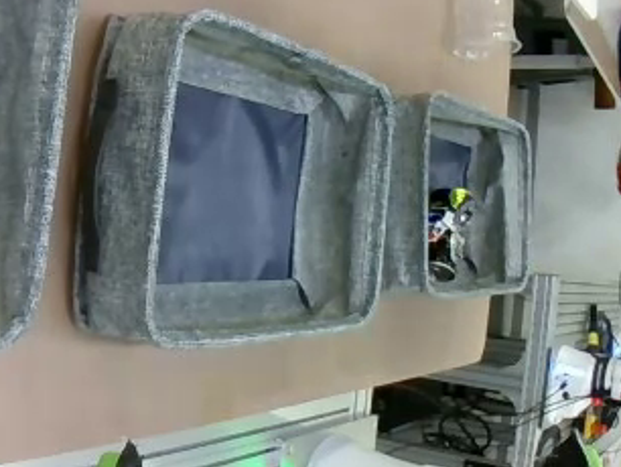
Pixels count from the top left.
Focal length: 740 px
(1) I want to know how far point [532, 128] is from the camera. Measure in cm.
Solution: 371.0 cm
(2) I want to know how far point [453, 396] is from the camera. Measure in cm.
Solution: 228.1 cm
(3) I want to know how far point [512, 212] is from the camera. Measure in cm.
Solution: 95.9 cm
(4) I want to know how far point [380, 17] is from the camera. Measure in cm.
Solution: 79.2 cm
